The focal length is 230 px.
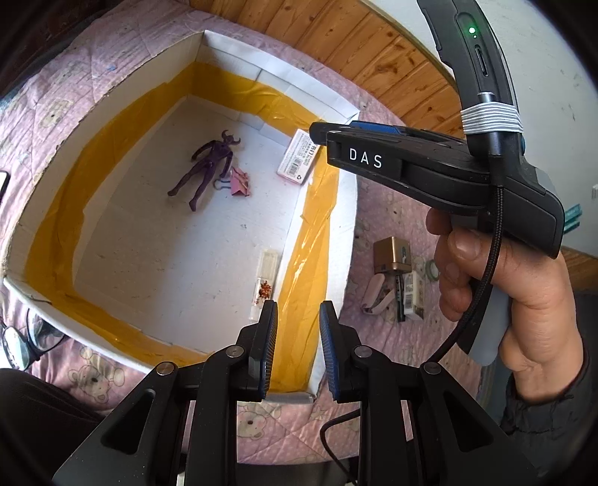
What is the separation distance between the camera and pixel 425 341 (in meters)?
0.382

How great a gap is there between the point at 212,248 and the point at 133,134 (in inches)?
6.27

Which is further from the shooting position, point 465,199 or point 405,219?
point 405,219

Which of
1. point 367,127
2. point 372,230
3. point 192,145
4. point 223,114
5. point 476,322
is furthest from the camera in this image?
point 372,230

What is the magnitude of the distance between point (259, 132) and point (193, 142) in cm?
10.0

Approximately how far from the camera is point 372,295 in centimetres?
31.7

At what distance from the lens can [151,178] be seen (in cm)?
22.0

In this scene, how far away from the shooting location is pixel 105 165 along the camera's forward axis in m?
0.153

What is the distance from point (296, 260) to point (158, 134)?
23.9 cm

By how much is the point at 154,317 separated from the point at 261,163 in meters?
0.233

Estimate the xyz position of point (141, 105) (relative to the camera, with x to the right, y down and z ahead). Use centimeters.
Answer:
(-15.5, -14.2, 15.9)

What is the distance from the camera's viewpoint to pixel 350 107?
24.0 centimetres

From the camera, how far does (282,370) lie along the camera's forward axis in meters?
0.166

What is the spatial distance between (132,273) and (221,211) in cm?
12.2

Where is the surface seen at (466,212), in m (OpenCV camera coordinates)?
(0.065, -0.014, 0.070)

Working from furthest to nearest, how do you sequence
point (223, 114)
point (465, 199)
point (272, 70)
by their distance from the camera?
point (223, 114) > point (272, 70) > point (465, 199)

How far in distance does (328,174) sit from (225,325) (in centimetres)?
20.4

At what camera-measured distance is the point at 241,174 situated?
26.9cm

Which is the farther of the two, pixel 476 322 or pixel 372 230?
pixel 372 230

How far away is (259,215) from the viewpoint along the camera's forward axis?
277 millimetres

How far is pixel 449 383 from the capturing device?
5.5 cm

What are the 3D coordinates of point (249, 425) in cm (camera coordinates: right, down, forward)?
(-5.3, 20.1, 20.2)
